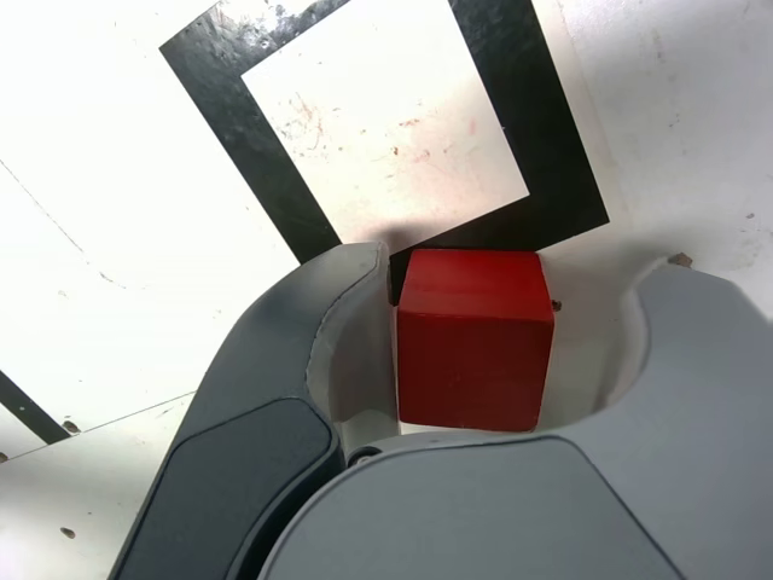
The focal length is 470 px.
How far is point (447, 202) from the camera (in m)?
0.15
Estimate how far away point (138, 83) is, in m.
0.14
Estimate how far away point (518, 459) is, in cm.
5.8
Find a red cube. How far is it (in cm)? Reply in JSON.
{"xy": [474, 344], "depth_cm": 12.1}
